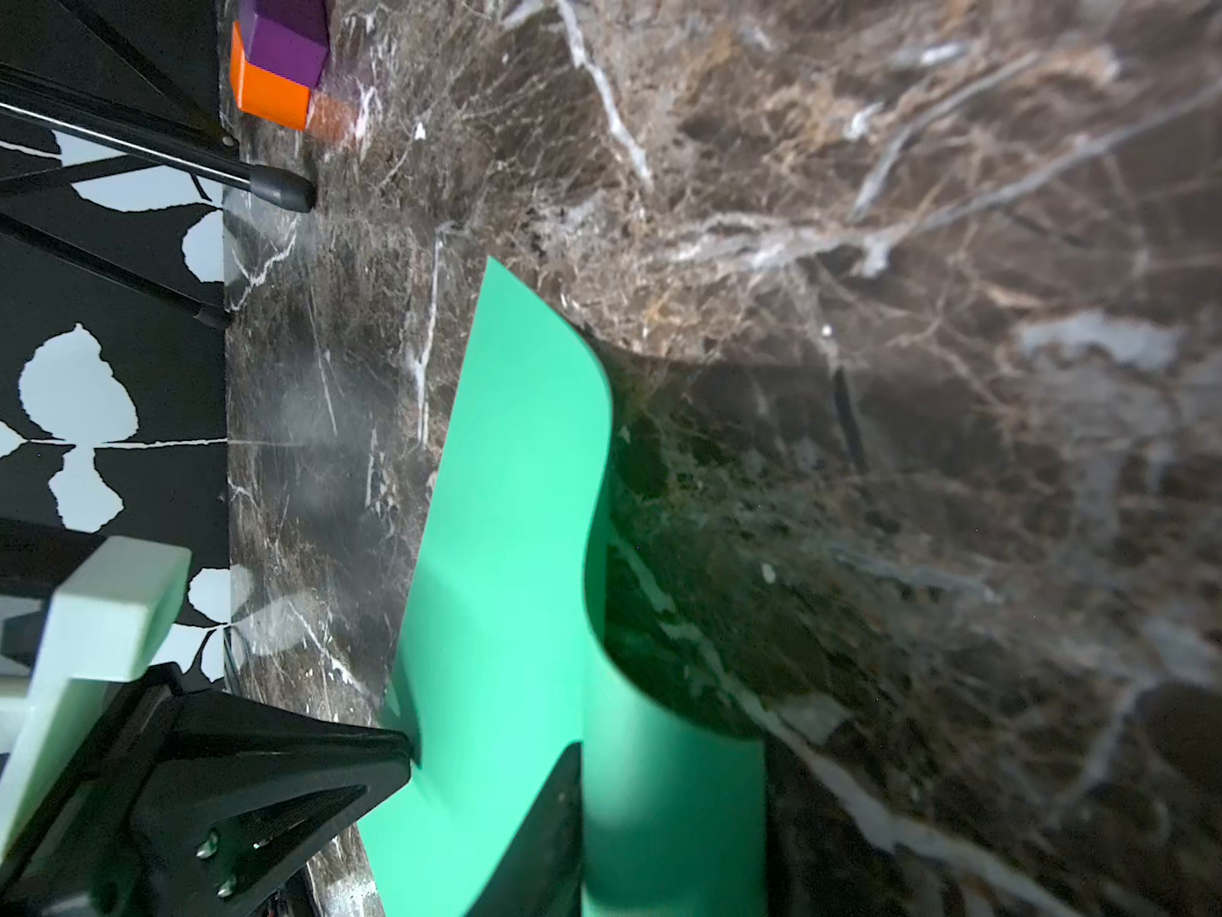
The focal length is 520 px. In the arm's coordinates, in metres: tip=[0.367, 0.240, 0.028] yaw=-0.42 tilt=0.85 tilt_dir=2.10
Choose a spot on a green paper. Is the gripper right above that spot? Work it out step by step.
Green paper: pixel (511, 685)
Going straight down, the gripper lands at: (716, 732)
Gap right in the image ≈ -0.072 m
Gap up in the image ≈ -0.009 m (measured parallel to the ground, though from here the point appears above the landing spot)
Image right, in the arm's axes = (cos(yaw), sin(yaw)) = (cos(-0.42), sin(-0.42)) = (0.913, -0.408)
Image up, in the arm's axes = (-sin(yaw), cos(yaw)) = (0.408, 0.913)
Move = gap right × image right + gap up × image up = -0.072 × (0.913, -0.408) + (-0.009) × (0.408, 0.913) = (-0.069, 0.021) m
Goal = tip + move = (0.367, 0.240) + (-0.069, 0.021) = (0.298, 0.261) m
Distance to move = √((-0.069)² + 0.021²) = 0.072 m
Lined up (within 0.02 m)? 0.072 ≥ 0.02, so no
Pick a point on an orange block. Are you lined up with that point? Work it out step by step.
Orange block: pixel (271, 97)
Going straight down, the gripper lands at: (716, 732)
Gap right in the image ≈ -0.266 m
Gap up in the image ≈ 0.227 m
Image right, in the arm's axes = (cos(yaw), sin(yaw)) = (cos(-0.42), sin(-0.42)) = (0.913, -0.408)
Image up, in the arm's axes = (-sin(yaw), cos(yaw)) = (0.408, 0.913)
Move = gap right × image right + gap up × image up = -0.266 × (0.913, -0.408) + 0.227 × (0.408, 0.913) = (-0.150, 0.316) m
Goal = tip + move = (0.367, 0.240) + (-0.150, 0.316) = (0.217, 0.556) m
Distance to move = √((-0.150)² + 0.316²) = 0.350 m
Lined up (within 0.02 m)? 0.350 ≥ 0.02, so no
